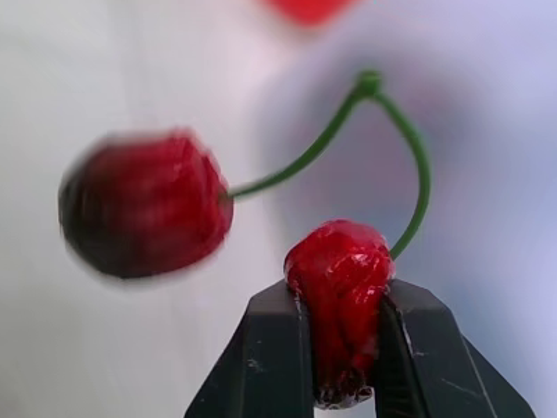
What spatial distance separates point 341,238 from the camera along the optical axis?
0.089 m

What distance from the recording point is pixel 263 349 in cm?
7.0

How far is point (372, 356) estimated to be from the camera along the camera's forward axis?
3.19 inches

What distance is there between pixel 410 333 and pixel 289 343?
16 mm

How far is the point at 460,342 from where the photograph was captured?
0.070m

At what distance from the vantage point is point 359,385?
0.266ft

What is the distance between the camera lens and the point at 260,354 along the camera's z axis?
69 millimetres

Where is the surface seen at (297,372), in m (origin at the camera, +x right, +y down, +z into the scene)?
(0.002, 0.020, 0.066)

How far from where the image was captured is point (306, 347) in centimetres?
7.0

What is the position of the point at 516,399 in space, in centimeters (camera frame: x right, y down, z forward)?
(2.9, 2.3, 6.3)

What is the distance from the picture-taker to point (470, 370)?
6.6cm

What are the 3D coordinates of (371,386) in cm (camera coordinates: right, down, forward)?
(1.5, 2.8, 8.3)

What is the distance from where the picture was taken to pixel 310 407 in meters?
0.062
